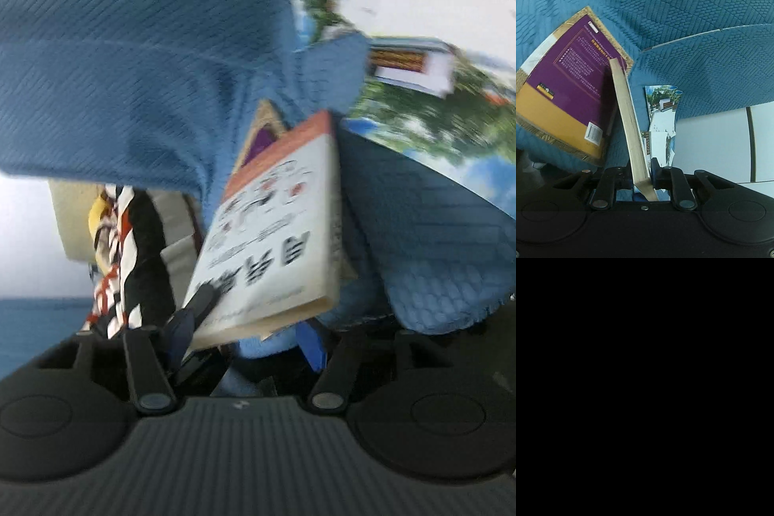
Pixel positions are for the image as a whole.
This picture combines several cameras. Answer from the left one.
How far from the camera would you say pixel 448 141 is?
14.8cm

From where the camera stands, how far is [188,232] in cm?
65.5

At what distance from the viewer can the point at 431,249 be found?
177 millimetres

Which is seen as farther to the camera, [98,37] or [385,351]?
[98,37]

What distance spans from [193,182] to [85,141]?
256mm

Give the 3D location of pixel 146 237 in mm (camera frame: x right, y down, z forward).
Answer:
(-249, -45, 627)

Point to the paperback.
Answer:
(270,245)

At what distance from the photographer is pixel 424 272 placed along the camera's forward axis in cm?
18.3

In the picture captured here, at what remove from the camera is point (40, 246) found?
2145 millimetres

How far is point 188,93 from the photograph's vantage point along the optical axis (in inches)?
16.73

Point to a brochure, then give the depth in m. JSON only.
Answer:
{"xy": [447, 135], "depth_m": 0.148}

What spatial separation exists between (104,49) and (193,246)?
42.3 centimetres

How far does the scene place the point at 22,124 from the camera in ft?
1.246

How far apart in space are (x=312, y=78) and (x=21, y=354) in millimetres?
3393

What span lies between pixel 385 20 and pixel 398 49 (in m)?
0.036

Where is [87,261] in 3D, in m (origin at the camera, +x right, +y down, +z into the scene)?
(-1.499, 0.043, 2.307)

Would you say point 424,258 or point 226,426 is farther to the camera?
point 424,258

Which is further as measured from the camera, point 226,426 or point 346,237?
point 346,237

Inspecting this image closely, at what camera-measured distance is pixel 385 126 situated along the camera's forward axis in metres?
0.198
